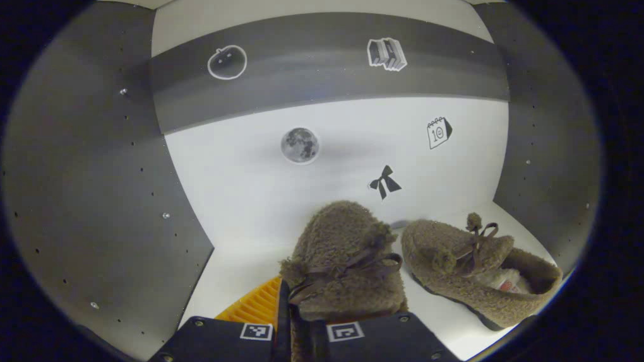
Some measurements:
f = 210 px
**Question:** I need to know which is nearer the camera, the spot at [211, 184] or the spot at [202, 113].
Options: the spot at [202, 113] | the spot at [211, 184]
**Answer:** the spot at [202, 113]

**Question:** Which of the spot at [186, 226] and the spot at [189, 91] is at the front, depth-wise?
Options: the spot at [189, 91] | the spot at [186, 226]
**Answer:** the spot at [189, 91]

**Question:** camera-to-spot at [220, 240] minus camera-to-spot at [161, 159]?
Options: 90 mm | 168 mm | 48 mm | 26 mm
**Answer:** 90 mm

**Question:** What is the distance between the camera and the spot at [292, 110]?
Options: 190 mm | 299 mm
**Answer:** 190 mm

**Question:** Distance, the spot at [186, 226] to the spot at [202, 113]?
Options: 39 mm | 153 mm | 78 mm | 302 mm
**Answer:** 153 mm

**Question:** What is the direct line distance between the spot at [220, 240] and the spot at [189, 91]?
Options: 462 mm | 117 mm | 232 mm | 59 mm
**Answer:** 232 mm

